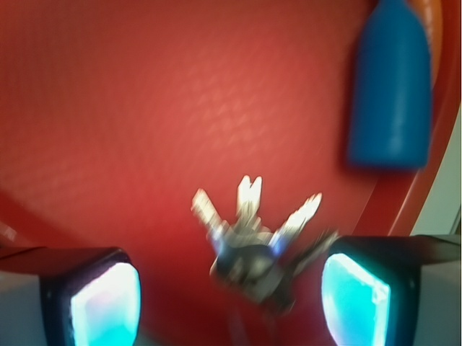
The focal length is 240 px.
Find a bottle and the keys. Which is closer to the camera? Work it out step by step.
Bottle: at (390, 94), depth ≈ 9.2 cm
Keys: at (249, 241), depth ≈ 12.2 cm
Compare the depths: 9.2 < 12.2
Closer: bottle
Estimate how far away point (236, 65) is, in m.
0.124
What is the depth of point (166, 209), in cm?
12.5
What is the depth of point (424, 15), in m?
0.096
